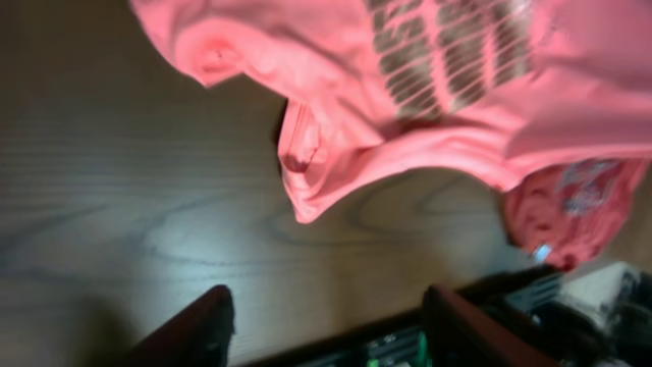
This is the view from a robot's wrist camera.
So how far away from us is pixel [214, 232] in this picture? (Unit: centimeters) Digits only. 30.1
Depth reading at pixel [518, 105]? (Unit: centimeters) Digits only. 43.2
please estimate depth for pixel [97, 136]
(Unit: centimeters) Digits only. 24.0
how much deeper in the frame is pixel [399, 268] than pixel [49, 247]
(Unit: centimeters) Digits only. 18.1
